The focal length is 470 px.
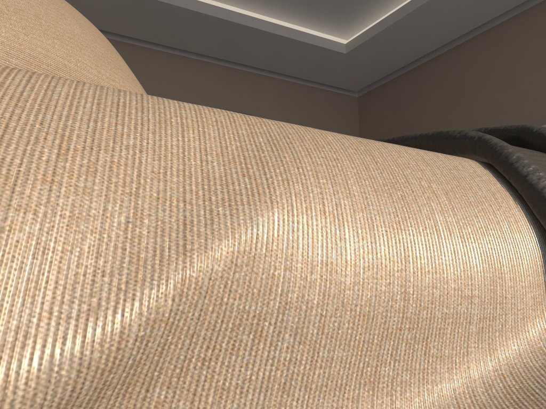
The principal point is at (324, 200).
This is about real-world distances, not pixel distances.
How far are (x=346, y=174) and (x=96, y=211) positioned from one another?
156 mm

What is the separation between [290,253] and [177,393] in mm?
86

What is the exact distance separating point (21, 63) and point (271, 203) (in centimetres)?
45

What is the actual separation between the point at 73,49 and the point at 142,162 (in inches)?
18.8

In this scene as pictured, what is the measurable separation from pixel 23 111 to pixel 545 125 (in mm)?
3323

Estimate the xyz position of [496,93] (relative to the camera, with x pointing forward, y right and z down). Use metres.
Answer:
(3.47, 1.27, -0.79)

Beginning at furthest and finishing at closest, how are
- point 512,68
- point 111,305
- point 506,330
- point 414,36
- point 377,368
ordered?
point 414,36, point 512,68, point 506,330, point 377,368, point 111,305

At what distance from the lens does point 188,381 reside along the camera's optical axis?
22cm

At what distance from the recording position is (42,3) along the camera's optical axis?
2.05ft

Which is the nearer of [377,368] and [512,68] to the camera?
[377,368]

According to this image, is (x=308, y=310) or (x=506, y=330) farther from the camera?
(x=506, y=330)

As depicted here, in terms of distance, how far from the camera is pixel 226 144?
0.29 metres

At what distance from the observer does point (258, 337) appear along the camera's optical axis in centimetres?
24

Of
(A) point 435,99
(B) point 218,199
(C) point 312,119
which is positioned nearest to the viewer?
(B) point 218,199

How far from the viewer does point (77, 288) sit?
191mm

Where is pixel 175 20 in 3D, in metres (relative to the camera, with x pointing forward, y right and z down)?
(3.41, -1.08, -1.31)

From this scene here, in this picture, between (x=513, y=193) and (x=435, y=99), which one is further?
(x=435, y=99)

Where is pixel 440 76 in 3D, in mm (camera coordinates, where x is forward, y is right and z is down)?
(3902, 967, -1023)

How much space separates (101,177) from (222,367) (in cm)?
11

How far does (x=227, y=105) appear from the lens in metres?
3.98

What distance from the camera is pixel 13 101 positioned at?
233mm

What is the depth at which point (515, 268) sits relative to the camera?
0.35m

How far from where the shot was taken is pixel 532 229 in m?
0.39
